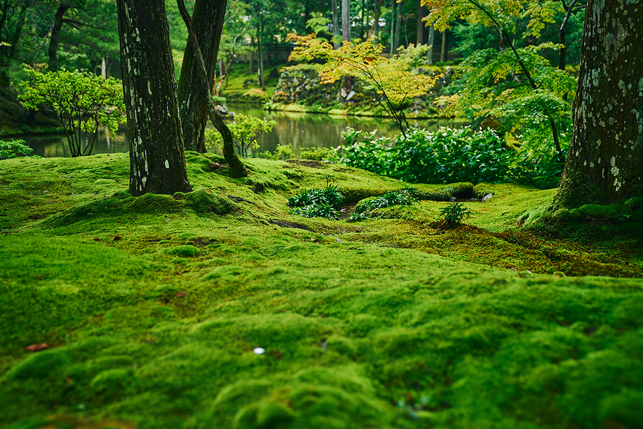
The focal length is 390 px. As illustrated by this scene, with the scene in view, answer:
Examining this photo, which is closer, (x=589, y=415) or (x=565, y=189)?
(x=589, y=415)

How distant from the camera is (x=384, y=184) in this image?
7.92m

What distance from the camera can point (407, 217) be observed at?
5.13 m

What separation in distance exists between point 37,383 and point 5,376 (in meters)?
0.13

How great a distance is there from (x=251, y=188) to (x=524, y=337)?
516 centimetres

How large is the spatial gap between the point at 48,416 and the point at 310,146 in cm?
1583

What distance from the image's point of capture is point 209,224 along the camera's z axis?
4.03 metres

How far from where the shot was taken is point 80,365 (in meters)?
1.52

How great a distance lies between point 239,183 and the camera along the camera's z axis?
6203 millimetres

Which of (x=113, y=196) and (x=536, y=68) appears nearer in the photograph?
(x=113, y=196)

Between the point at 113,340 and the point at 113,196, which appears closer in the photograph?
the point at 113,340

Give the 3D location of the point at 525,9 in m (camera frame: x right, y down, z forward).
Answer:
(4.42, -4.44, 8.44)

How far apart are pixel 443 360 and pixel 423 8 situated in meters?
32.0

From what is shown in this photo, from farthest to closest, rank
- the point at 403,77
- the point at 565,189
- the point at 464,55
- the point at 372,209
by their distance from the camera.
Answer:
the point at 464,55 → the point at 403,77 → the point at 372,209 → the point at 565,189

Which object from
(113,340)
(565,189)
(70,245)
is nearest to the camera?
(113,340)

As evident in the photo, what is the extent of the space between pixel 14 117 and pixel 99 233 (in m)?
18.5

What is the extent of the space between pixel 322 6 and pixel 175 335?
4393 centimetres

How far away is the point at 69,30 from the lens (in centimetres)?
2003

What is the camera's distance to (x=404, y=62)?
32.7 feet

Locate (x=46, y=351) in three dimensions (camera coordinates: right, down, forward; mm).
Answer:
(-1105, 549, 1565)

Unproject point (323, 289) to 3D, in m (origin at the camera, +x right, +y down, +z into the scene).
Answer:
(0.01, 0.44, 2.30)

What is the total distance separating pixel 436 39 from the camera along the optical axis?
3428 centimetres

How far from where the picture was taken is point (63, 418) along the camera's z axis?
121cm
